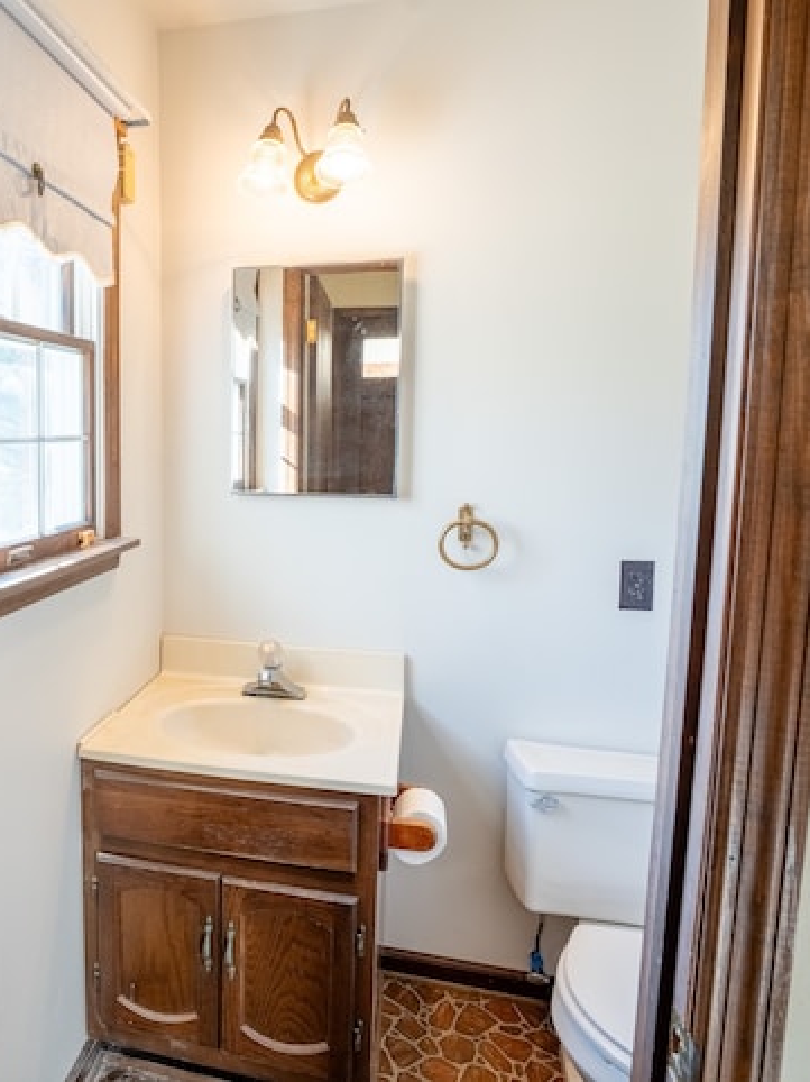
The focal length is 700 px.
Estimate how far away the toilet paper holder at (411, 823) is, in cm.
156.5
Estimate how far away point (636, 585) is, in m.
1.789
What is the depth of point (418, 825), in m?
1.582
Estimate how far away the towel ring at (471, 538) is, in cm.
185.9
